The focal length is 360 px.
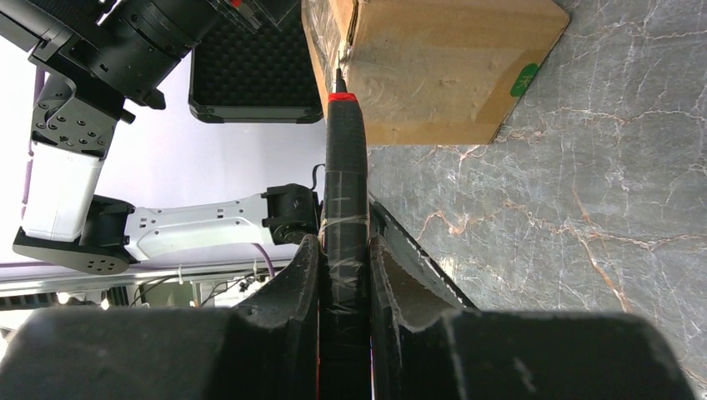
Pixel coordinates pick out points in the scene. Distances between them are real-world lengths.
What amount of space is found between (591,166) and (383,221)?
0.32 meters

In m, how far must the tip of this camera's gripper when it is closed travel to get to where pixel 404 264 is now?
0.29

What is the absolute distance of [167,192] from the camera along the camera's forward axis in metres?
0.79

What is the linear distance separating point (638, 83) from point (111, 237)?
56.2 cm

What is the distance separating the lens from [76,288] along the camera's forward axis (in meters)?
0.79

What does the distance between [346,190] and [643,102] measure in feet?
0.45

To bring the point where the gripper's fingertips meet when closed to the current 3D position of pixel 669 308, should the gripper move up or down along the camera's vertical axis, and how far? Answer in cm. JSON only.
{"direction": "down", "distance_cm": 2.8}

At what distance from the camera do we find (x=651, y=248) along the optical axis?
6.10 inches

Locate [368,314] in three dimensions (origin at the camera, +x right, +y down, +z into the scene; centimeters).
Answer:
(0.5, 3.6, 11.3)

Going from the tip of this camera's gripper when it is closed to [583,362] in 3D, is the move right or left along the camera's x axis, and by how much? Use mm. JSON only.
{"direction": "right", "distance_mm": 22}

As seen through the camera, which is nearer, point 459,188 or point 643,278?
point 643,278

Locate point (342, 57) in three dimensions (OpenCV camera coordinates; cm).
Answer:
(-0.5, -7.4, 18.5)

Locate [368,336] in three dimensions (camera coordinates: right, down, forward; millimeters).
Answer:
(5, 42, 111)

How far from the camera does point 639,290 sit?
0.16m

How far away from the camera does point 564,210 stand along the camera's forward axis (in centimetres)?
19.9

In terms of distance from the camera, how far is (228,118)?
22.09 inches

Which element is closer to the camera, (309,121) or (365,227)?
(365,227)

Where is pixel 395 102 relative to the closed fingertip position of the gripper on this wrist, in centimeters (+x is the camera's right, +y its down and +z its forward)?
(2.7, -7.5, 6.2)

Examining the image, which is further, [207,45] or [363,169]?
[207,45]

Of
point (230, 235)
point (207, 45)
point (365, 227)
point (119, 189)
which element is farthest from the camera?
point (119, 189)

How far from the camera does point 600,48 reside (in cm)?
17.4

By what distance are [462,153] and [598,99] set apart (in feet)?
0.41

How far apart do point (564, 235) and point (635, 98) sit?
0.08m

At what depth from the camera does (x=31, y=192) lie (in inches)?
15.00

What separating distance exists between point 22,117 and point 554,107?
85.7cm

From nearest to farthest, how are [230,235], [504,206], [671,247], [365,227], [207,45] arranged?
[365,227]
[671,247]
[504,206]
[230,235]
[207,45]

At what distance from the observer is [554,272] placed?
0.680 ft
